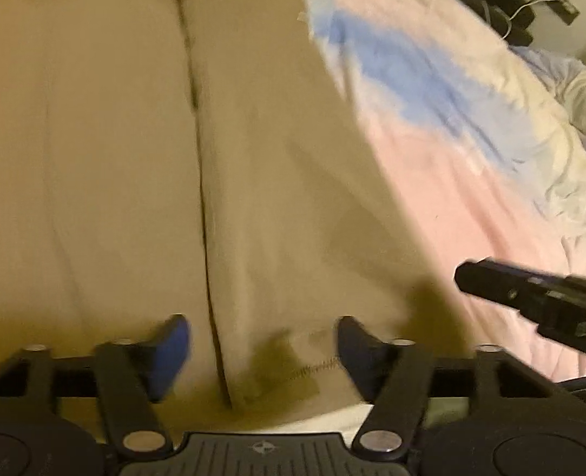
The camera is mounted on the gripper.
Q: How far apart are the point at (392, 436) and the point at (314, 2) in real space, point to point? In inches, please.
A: I get 21.4 in.
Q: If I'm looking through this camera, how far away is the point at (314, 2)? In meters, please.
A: The camera is 0.476 m from the point at (314, 2).
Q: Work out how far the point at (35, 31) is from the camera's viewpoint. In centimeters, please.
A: Somewhere near 23.6 cm.
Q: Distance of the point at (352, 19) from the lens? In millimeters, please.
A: It's about 502 mm away.
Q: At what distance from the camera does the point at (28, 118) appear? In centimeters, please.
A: Depth: 20.5 cm.
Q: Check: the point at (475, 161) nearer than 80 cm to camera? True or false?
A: True.
